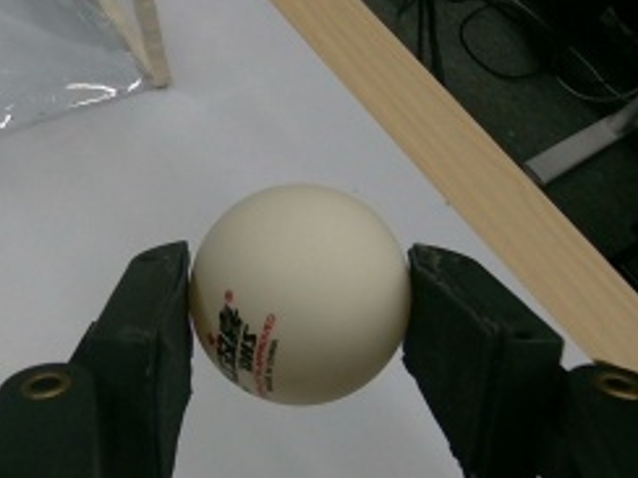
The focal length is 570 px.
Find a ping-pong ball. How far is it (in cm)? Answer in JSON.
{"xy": [302, 288], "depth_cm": 8.3}
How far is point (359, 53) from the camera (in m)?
0.414
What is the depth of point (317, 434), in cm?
25.6
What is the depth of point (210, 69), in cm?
34.6
